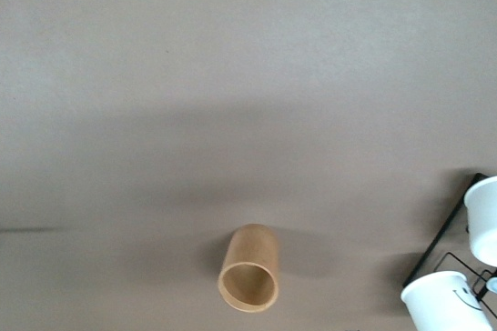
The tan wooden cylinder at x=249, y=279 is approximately 7.7 centimeters in width.
